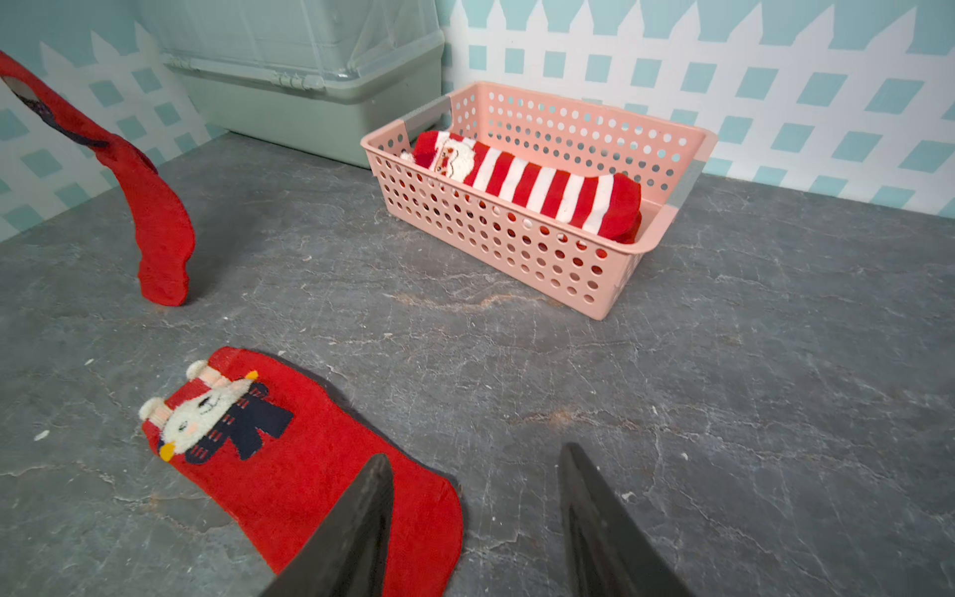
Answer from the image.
How far to the side of the end effector does the pink basket at (572, 135) lie?
A) left 12.5 cm
B) right 12.5 cm
-> B
Project the fingertip-to-pink basket at (572, 135) vector onto the approach axis: how long is it?
A) 39.4 cm
B) 24.0 cm
-> A
In the end effector frame, what up/down move lines me up with the pink basket at (572, 135)?
A) down 6.2 cm
B) up 6.2 cm
-> B
